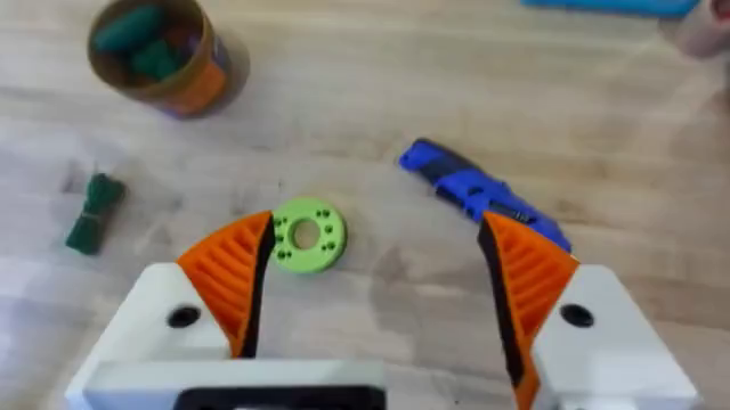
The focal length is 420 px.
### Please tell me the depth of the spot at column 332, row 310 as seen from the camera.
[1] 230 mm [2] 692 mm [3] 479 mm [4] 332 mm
[3] 479 mm

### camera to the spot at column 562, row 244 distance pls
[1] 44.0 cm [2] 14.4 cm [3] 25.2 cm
[1] 44.0 cm

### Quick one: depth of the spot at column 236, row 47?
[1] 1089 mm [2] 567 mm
[2] 567 mm

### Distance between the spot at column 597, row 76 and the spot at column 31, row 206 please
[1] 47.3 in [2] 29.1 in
[2] 29.1 in

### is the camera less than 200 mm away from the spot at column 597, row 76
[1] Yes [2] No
[2] No

